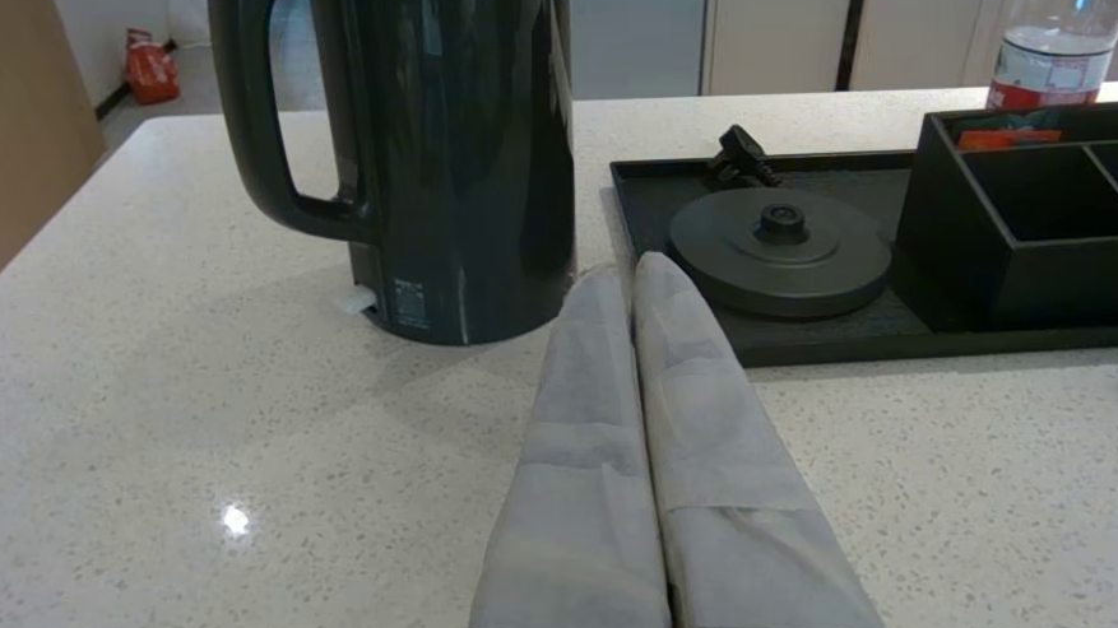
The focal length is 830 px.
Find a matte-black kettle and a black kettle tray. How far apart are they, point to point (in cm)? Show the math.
Matte-black kettle: pixel (449, 111), depth ~ 40.2 cm
Black kettle tray: pixel (653, 189), depth ~ 63.1 cm
Difference in the image plane ~ 12.6 cm
Depth difference = 63.1 - 40.2 = 22.9 cm
Distance = sqrt(difference in the image plane**2 + depth difference**2) = sqrt(12.6**2 + 22.9**2) = 26.1 cm
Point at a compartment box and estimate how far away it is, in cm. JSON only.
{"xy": [1099, 213], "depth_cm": 48.1}
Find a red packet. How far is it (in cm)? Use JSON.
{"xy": [1010, 138], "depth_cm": 49.7}
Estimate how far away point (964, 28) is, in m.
1.960
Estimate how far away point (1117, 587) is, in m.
0.339
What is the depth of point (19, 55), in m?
2.346
